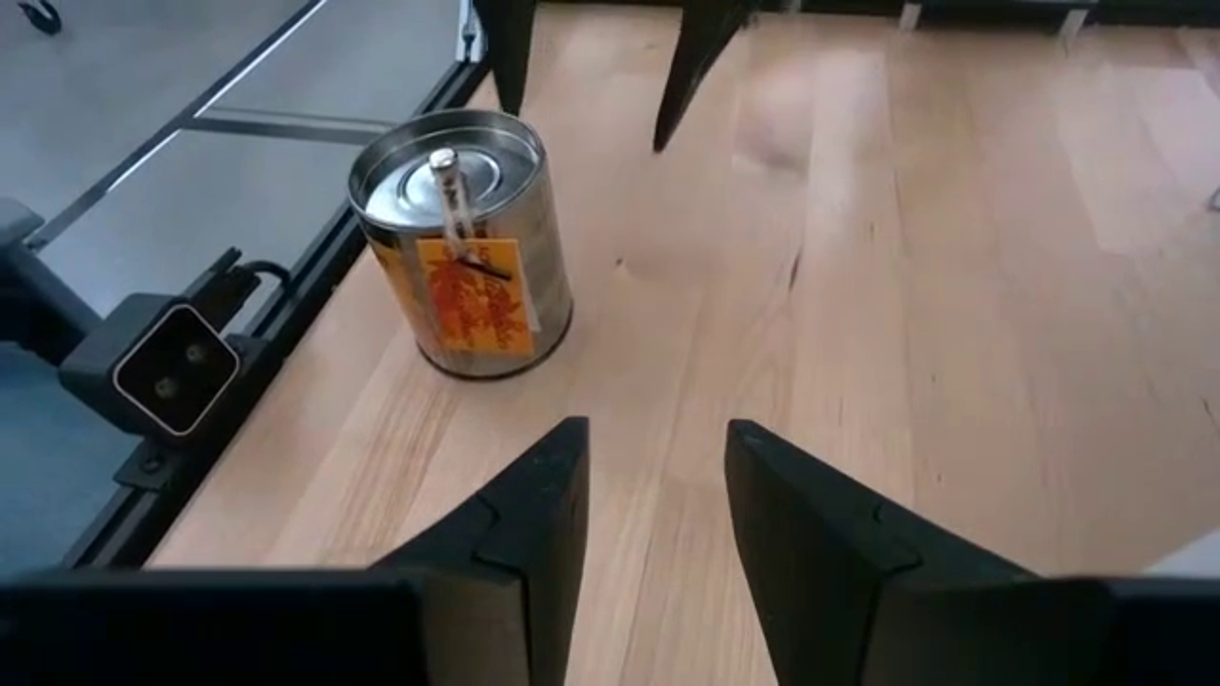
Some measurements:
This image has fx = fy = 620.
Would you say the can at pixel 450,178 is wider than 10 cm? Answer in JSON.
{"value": false}
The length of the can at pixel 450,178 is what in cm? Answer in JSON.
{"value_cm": 11.3}
